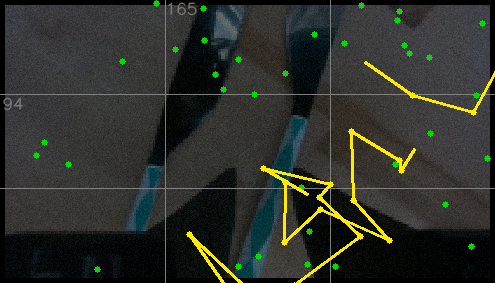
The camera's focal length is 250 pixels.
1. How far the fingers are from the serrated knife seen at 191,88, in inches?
2.0 in
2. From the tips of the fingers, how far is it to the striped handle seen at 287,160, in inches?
0.5 in
